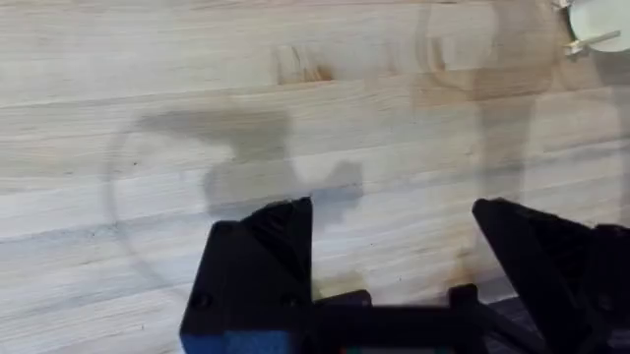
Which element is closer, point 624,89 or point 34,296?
point 34,296

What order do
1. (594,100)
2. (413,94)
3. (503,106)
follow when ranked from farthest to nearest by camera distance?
(594,100) > (503,106) > (413,94)

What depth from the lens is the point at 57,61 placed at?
385 millimetres

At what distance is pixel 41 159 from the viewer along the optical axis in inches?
15.33

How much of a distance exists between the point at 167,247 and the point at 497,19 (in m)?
0.545

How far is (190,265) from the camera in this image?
0.440 m

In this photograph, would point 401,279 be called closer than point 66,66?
No

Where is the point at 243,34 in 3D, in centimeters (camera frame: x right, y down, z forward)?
(-8.2, -17.5, 42.9)

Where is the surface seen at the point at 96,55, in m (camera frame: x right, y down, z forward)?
(-0.236, -0.137, 0.393)

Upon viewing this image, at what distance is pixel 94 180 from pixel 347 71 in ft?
1.083

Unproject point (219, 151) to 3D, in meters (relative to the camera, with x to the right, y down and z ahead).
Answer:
(-0.113, -0.035, 0.435)

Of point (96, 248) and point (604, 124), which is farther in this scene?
point (604, 124)

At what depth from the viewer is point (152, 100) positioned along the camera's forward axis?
1.349 feet

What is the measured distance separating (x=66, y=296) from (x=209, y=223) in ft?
0.577

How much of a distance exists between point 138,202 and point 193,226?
0.224 feet

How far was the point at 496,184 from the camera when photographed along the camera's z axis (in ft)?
1.772

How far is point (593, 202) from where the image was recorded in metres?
0.591

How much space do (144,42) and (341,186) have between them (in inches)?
11.42

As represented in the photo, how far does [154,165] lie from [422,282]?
0.399 meters

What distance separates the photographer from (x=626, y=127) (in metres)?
0.593

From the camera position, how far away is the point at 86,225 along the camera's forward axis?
40.7 centimetres

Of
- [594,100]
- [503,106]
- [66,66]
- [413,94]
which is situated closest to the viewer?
[66,66]

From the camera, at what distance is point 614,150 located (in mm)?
591
